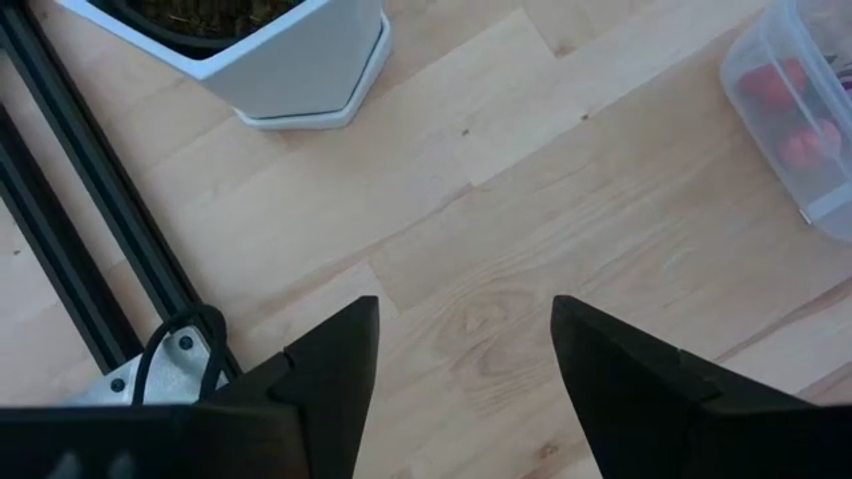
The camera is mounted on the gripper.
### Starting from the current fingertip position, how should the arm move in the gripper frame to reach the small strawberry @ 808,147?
0.211 m right, 0.023 m up, 0.158 m forward.

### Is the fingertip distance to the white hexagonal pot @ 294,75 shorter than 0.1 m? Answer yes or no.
No.

